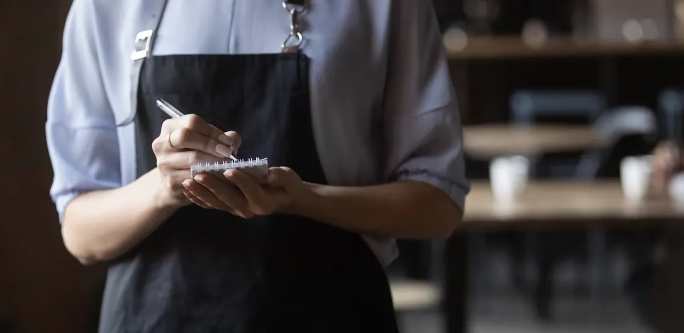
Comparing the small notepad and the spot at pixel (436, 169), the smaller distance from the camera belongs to the small notepad.
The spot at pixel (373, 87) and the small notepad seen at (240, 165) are 0.25 m apart.
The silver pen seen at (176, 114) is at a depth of 1.37 m.
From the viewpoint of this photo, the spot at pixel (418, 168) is 1.44 m away.
